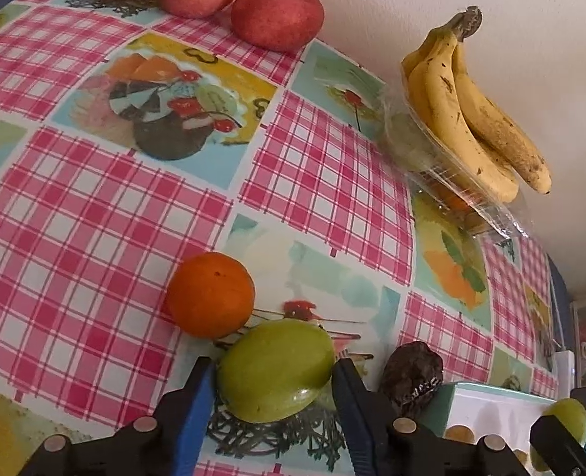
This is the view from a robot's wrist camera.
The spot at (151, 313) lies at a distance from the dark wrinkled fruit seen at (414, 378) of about 13.5 centimetres.
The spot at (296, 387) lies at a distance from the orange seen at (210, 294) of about 4.7 centimetres.
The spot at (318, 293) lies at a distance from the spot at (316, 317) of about 1.3 centimetres.
